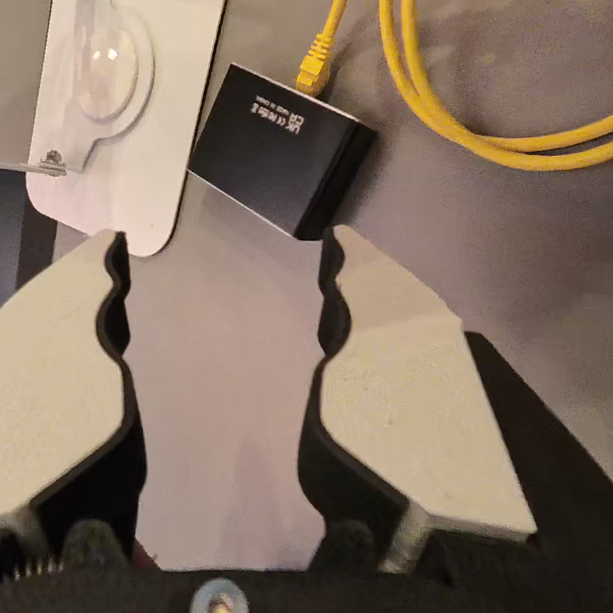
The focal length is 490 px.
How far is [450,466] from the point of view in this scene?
0.239ft

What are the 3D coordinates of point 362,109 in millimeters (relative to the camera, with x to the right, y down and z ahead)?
(26, -100, 248)

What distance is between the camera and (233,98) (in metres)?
0.247

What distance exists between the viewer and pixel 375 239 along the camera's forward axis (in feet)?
0.830

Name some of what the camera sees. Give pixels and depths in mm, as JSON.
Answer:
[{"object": "white stand", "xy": [146, 68], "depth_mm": 295}, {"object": "small black switch", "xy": [278, 156], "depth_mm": 239}]

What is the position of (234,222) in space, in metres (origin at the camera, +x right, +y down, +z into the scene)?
(-0.045, -0.052, 0.287)

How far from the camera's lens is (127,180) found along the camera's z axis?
317 mm

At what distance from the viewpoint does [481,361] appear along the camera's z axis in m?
0.091

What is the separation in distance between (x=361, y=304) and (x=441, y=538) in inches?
1.79

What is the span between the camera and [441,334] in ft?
0.313

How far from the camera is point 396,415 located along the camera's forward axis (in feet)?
0.259

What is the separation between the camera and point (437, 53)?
0.230 m
